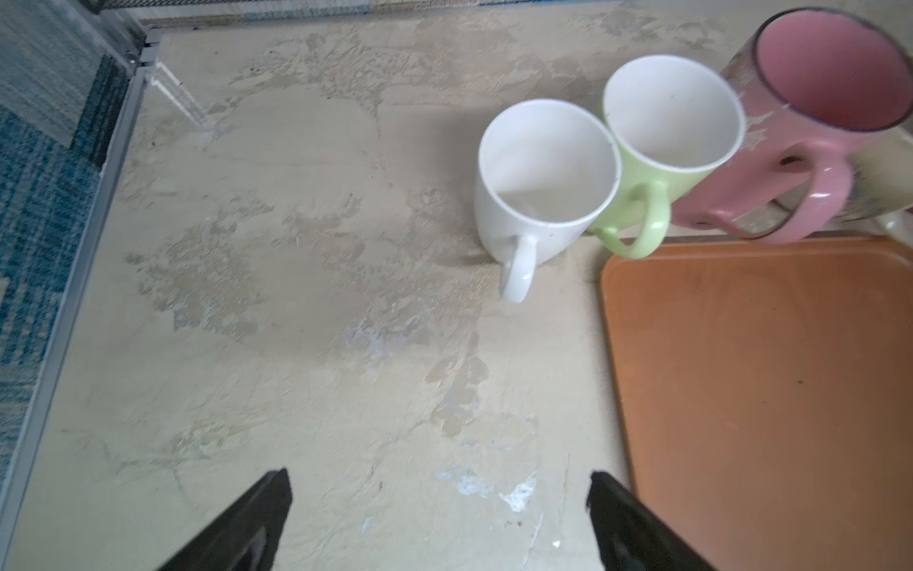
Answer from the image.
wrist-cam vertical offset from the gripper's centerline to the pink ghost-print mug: 7.8 cm up
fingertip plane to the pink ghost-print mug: 12.1 cm
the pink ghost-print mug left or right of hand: right
